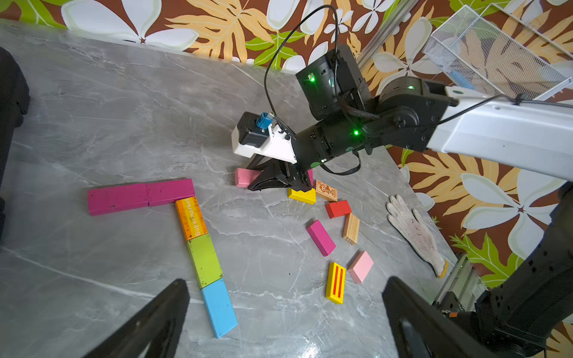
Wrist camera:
1. For this image, determine the depth of the orange block located at [191, 218].
Maybe 29.0 cm.
2. How long is the orange block located at [191, 218] please?
Best guess, 5.7 cm.
3. What's the z-distance of the green block located at [204, 260] from the camera?
I'd say 27.4 cm.
4. how far away is the blue block located at [218, 307] from the camera in this shot
About 25.8 cm.
